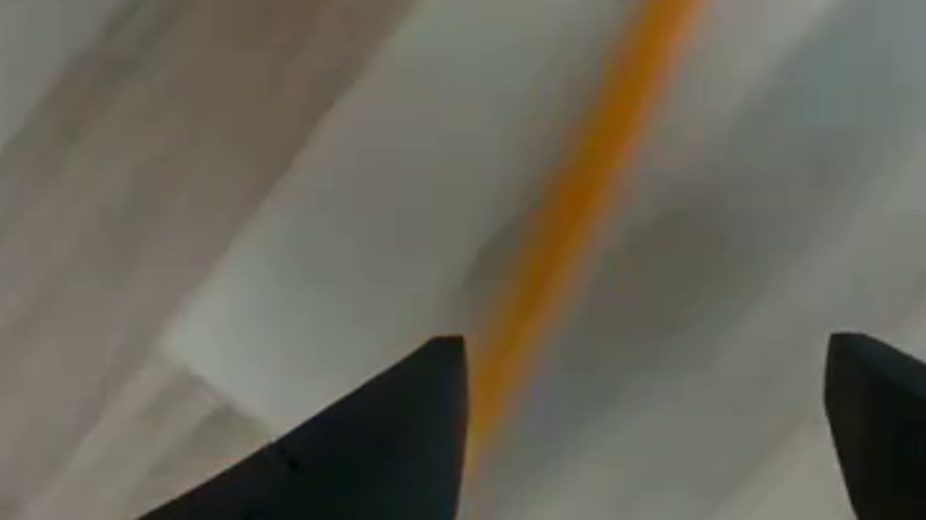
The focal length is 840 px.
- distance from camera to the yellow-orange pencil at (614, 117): 0.120 meters
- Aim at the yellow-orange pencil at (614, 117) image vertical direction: Up
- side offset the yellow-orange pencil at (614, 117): 0.004 meters to the left
